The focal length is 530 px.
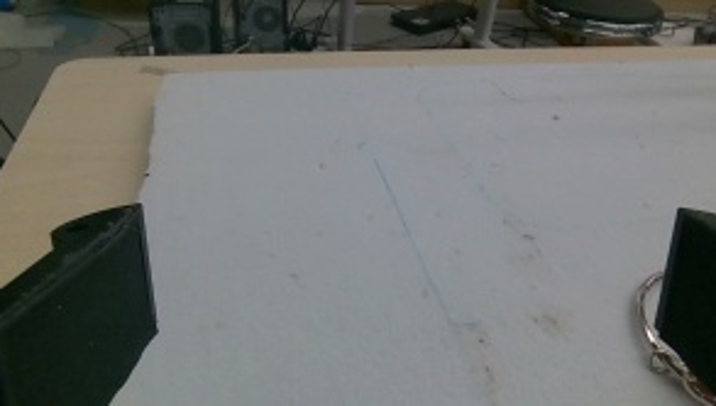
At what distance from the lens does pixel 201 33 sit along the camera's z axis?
1411 mm

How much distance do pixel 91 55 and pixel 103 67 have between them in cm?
176.6

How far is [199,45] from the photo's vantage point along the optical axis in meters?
1.430

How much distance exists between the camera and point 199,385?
19.2 centimetres

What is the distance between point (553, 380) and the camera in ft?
0.670

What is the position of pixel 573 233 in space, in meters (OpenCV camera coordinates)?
(0.111, 0.016, 0.276)

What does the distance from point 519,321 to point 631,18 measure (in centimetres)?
123.0

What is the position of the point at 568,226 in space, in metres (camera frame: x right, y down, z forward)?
(0.111, 0.012, 0.280)

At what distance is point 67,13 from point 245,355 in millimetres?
2569

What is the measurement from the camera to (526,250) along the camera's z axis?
0.263 metres

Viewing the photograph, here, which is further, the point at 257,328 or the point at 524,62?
the point at 524,62

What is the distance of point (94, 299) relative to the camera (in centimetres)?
7.2

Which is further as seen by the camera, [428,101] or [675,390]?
[428,101]

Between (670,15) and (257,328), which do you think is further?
(670,15)

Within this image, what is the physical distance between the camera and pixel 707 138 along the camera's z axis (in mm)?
372

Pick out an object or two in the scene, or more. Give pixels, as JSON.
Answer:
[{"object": "metal key ring", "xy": [651, 331]}]

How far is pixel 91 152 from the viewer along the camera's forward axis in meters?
0.333

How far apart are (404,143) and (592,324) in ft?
0.517
